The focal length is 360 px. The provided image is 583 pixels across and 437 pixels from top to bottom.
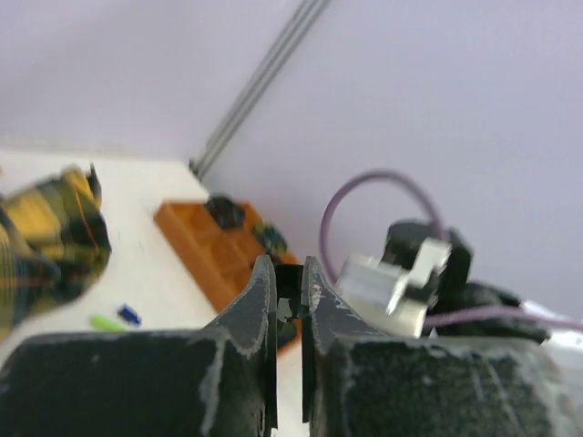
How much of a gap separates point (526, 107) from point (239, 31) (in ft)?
1.847

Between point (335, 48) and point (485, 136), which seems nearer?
point (485, 136)

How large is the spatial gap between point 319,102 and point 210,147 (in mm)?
311

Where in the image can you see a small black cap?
[289,299]

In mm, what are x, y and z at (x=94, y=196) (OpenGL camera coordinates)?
(-284, 30, -495)

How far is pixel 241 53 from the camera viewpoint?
764 millimetres

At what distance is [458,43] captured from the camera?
2.203 feet

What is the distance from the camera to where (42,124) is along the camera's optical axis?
0.573 metres

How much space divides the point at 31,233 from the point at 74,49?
0.292m

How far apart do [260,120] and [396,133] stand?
1.100 feet

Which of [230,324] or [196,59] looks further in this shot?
[196,59]

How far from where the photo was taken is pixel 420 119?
71.4cm

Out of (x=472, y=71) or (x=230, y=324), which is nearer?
(x=230, y=324)

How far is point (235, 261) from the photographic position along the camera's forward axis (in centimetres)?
68.0

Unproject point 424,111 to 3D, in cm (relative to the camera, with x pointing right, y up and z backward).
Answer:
(25.6, 21.3, -70.9)

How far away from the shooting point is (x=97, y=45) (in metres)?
0.536

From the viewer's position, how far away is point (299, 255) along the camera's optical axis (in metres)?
0.854

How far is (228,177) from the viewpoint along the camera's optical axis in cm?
93.2
